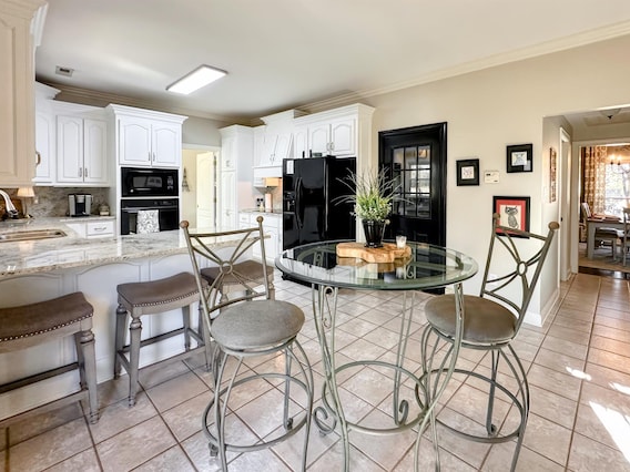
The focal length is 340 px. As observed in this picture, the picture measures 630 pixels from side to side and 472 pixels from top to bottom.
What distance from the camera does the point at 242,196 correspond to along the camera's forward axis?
6.25 metres

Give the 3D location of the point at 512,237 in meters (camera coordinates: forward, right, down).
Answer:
(3.44, 2.05, 0.02)

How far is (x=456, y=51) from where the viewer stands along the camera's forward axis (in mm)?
3317

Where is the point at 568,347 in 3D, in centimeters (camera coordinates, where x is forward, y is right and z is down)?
(278, 213, 94)

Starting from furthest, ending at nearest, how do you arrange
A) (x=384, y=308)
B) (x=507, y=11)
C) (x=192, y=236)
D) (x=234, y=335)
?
(x=384, y=308), (x=507, y=11), (x=192, y=236), (x=234, y=335)

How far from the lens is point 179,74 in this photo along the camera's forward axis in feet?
13.6

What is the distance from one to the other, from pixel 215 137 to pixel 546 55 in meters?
5.12

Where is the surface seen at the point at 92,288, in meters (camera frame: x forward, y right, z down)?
(2.21, -1.38, 0.33)

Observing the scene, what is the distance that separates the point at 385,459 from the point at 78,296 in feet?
6.13

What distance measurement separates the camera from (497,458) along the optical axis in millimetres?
1627

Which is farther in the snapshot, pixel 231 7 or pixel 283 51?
pixel 283 51

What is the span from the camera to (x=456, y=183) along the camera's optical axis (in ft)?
12.5

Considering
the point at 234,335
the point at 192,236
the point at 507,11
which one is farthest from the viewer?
the point at 507,11

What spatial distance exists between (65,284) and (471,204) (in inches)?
144

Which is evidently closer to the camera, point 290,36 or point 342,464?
point 342,464

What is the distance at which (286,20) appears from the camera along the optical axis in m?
2.80

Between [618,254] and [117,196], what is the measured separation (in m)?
8.82

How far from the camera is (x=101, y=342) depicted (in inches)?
90.2

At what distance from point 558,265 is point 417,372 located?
2.99 meters

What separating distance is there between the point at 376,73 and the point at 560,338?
3.33 meters

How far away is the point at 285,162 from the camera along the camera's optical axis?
525 cm

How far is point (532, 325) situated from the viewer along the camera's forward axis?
3281 millimetres

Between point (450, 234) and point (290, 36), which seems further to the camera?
point (450, 234)
